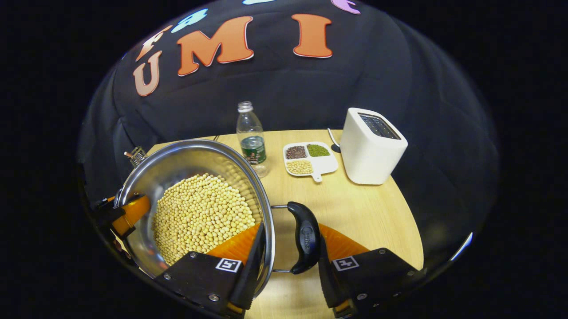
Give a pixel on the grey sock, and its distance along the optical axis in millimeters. I can't tell, because I don't see any grey sock.
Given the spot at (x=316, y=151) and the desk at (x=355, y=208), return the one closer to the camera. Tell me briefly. Looks like the desk at (x=355, y=208).
